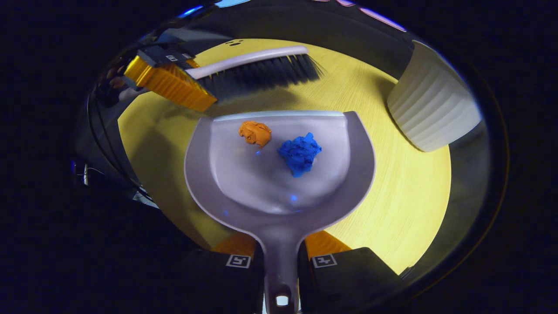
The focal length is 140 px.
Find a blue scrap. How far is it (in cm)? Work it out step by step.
Location: (300, 152)
Opposite edges: (285, 163), (317, 143)
Size in pixels = √((317 - 285)² + (163 - 143)²) = 38 px
Actual size ≈ 4.4 cm
Depth = focal length · actual size / size in pixels = 140 · 4.4 / 38 = 16.2 cm
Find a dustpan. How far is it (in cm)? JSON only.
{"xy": [279, 192], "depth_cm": 14.9}
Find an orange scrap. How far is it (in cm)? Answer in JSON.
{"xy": [255, 132], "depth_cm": 16.1}
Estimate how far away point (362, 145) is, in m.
0.136
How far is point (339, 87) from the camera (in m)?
0.238
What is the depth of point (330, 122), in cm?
16.0
